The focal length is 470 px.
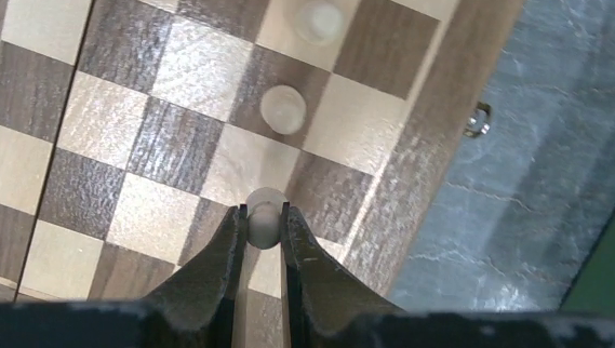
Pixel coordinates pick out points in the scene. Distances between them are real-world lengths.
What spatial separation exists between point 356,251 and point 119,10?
12.7 centimetres

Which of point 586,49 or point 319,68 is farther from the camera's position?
point 586,49

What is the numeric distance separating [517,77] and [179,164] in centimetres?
14.4

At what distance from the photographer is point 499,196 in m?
0.215

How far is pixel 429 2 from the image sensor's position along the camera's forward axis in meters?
0.167

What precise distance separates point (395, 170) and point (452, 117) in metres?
0.029

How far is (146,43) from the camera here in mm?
162

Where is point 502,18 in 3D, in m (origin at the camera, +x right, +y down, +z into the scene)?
(0.069, -0.056, 0.171)

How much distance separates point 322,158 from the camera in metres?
0.179

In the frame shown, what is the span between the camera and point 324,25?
0.534 feet

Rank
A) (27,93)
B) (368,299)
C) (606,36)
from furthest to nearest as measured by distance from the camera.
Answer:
(606,36) → (27,93) → (368,299)

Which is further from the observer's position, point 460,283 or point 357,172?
point 460,283

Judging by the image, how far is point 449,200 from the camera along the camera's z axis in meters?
0.214

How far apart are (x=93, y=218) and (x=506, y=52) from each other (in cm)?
18.1

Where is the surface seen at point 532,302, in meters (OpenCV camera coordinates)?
(0.106, 0.060, 0.230)

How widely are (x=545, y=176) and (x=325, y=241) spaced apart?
0.105m

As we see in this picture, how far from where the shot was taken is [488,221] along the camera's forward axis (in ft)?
0.715

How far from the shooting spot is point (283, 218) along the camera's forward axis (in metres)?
0.131

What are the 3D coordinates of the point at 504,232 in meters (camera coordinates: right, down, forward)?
(0.089, 0.027, 0.220)

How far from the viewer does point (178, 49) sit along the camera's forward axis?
0.536 feet

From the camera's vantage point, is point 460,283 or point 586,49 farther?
point 460,283

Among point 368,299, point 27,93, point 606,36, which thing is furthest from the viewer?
point 606,36
